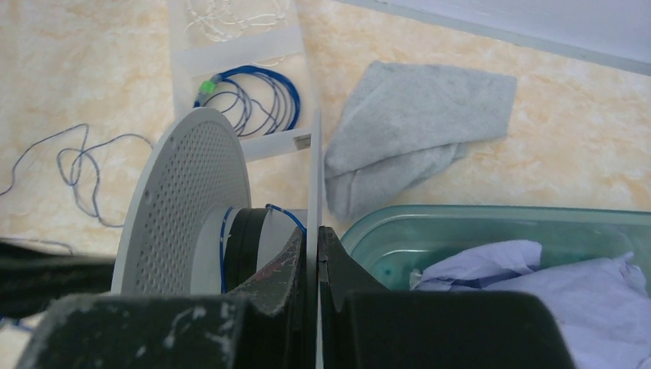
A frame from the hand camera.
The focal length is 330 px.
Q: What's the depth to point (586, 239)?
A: 13.4 in
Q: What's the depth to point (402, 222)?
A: 12.8 in
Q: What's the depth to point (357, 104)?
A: 16.2 in
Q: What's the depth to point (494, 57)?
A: 17.6 in
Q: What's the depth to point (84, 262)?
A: 5.1 in
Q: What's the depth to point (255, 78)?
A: 18.2 in
